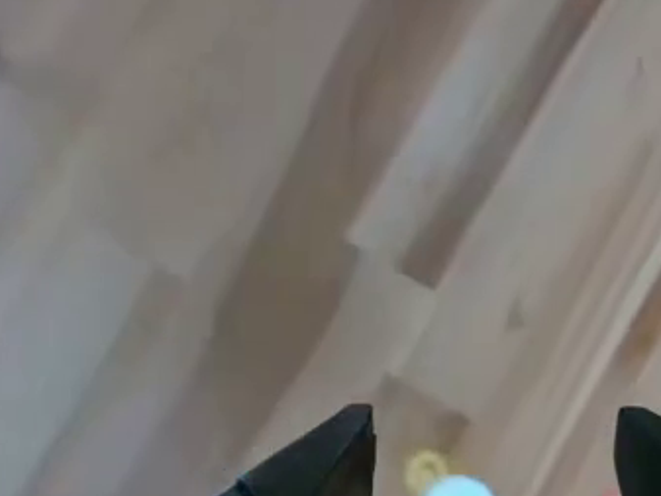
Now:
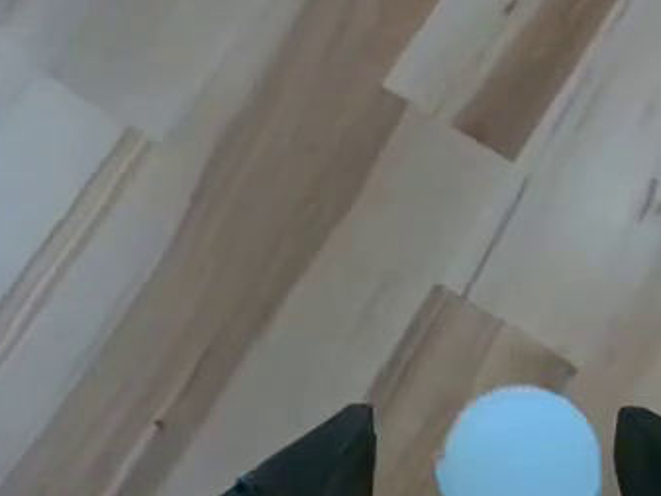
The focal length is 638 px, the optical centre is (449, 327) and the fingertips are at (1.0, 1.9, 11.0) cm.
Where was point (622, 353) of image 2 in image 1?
[496, 412]
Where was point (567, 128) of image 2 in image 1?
[466, 268]
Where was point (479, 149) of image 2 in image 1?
[411, 283]
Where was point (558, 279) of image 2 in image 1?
[459, 366]
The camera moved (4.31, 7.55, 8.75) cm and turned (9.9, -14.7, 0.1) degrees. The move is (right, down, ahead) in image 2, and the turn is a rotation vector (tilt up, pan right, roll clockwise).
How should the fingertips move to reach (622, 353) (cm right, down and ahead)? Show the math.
In image 1: (496, 412)
Lens distortion: small
Corrected for the turn = (496, 412) rotated by (-9.9, 14.7, -0.1) degrees = (674, 537)
Disparity in y = 537 - 353 = 184 px
Pixels from centre = 537 - 327 = 210 px
Depth = (focal length * move down - pixels from centre * move ahead) / disparity = (638 * 7.55 - 210 * 8.75) / 184 = (4816.9 - 1837.5) / 184 = 2979.4 / 184 = 16.2 cm
Right of the camera = (x - centre x) * depth / focal length = (622 - 449) * 16.2 / 638 = 4.4 cm
Down from the camera = (y - centre y) * depth / focal length = (353 - 327) * 16.2 / 638 = 0.7 cm
From the fingertips = (right, down, depth) - fingertips = (4.4, 0.7, 16.2) - (1.0, 1.9, 11.0) = (3.4, -1.2, 5.2) cm
Would closing now pinch that exact spot? no
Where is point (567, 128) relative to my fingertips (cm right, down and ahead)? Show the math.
In image 1: (466, 268)
Lens distortion: small
Corrected for the turn = (466, 268) rotated by (-9.9, 14.7, -0.1) degrees = (635, 379)
Disparity in y = 379 - 128 = 251 px
Pixels from centre = 379 - 327 = 52 px
Depth = (focal length * move down - pixels from centre * move ahead) / disparity = (638 * 7.55 - 52 * 8.75) / 251 = (4816.9 - 455) / 251 = 4361.9 / 251 = 17.4 cm
Right of the camera = (x - centre x) * depth / focal length = (567 - 449) * 17.4 / 638 = 3.2 cm
Down from the camera = (y - centre y) * depth / focal length = (128 - 327) * 17.4 / 638 = -5.4 cm
From the fingertips = (right, down, depth) - fingertips = (3.2, -5.4, 17.4) - (1.0, 1.9, 11.0) = (2.2, -7.3, 6.4) cm
Would closing now pinch that exact spot? no
